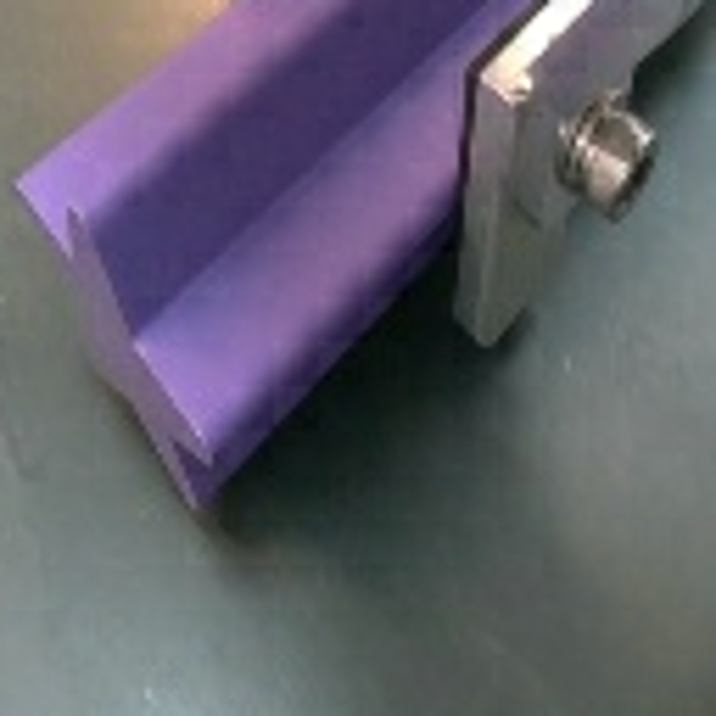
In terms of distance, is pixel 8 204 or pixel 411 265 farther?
pixel 8 204

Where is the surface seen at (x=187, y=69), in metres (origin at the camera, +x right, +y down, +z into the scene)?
(-0.024, -0.030, 0.120)

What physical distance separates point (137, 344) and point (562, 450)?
0.219 ft

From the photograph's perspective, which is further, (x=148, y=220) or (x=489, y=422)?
(x=489, y=422)

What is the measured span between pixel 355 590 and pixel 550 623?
2.9 centimetres

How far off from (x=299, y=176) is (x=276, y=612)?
0.048 meters

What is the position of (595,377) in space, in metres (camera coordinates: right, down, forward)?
(0.039, 0.002, 0.144)

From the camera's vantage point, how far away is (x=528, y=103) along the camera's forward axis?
0.110 meters

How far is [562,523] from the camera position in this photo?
134 millimetres

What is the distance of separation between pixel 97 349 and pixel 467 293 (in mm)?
58

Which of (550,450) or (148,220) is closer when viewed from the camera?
(148,220)

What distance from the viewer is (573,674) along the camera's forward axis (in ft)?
0.409

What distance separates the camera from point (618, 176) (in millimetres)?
116

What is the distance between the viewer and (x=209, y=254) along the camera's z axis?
12.3 cm

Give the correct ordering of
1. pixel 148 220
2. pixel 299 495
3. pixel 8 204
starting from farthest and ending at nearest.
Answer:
pixel 8 204, pixel 299 495, pixel 148 220

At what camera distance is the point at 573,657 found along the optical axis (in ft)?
0.413

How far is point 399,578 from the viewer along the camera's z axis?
0.130 m

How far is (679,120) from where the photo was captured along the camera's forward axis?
16.7cm

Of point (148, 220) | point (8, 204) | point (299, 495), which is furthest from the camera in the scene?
point (8, 204)

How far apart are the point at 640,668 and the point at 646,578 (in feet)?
0.034

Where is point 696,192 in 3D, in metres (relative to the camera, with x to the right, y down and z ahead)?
(0.062, -0.023, 0.160)

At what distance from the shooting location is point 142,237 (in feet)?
0.379
